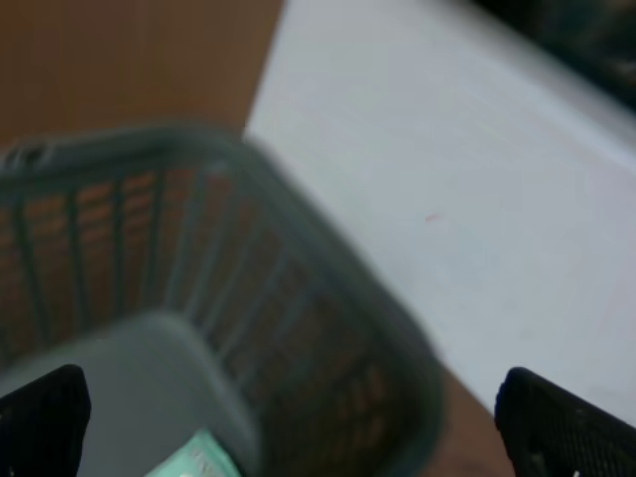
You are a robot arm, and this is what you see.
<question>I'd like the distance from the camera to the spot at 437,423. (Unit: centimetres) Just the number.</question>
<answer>25.7</answer>
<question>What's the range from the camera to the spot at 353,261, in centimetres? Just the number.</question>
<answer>31.8</answer>
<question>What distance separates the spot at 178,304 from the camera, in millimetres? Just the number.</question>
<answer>492</answer>
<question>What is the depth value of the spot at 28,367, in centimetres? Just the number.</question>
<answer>40.9</answer>
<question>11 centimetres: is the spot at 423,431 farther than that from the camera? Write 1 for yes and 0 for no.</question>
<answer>1</answer>
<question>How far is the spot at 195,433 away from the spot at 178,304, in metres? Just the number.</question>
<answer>0.143</answer>
